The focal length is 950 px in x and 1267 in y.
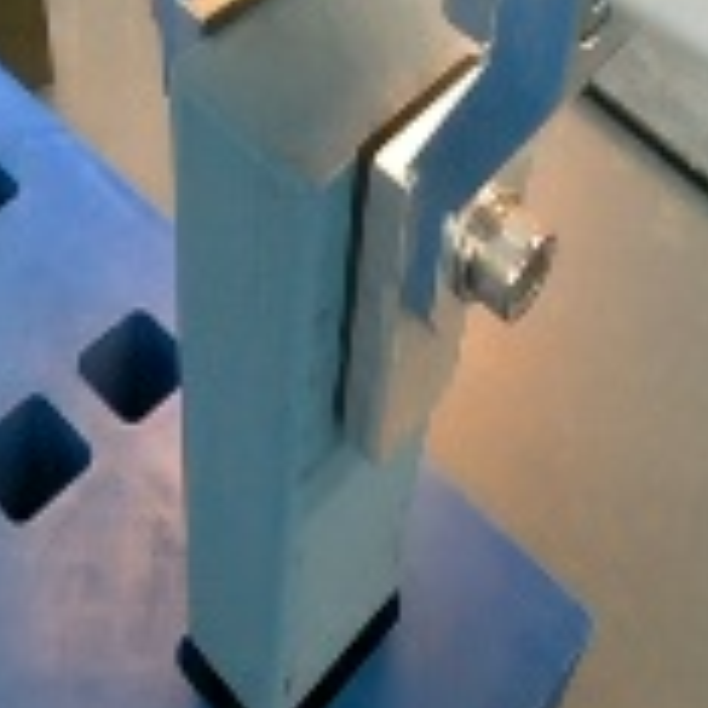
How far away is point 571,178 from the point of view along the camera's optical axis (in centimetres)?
36.8

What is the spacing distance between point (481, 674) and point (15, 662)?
0.312 feet

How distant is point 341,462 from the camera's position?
0.503 feet

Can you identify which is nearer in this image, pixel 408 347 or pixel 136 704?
pixel 408 347

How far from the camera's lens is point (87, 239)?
252 mm

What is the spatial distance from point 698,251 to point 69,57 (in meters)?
0.245

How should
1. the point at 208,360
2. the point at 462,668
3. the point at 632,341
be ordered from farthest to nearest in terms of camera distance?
the point at 632,341
the point at 462,668
the point at 208,360

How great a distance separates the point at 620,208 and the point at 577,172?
0.065 feet

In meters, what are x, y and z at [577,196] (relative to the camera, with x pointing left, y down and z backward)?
(-0.081, -0.042, -0.364)

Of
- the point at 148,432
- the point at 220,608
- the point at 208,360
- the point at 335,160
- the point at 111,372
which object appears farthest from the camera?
the point at 111,372

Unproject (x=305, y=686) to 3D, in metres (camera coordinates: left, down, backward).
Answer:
(0.009, 0.049, -0.182)

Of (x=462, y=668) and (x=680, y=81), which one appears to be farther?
(x=680, y=81)

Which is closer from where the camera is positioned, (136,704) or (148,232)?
(136,704)

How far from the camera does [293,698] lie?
0.586 ft

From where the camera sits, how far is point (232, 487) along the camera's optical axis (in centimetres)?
15.5

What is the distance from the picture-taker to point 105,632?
7.42 inches

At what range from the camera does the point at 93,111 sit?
0.366 meters

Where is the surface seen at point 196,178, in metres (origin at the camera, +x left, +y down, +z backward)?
(0.022, -0.018, -0.131)

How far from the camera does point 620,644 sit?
260 mm

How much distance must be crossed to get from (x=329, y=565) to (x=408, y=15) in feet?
0.232

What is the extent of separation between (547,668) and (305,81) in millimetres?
113

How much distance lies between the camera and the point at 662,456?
0.981 feet
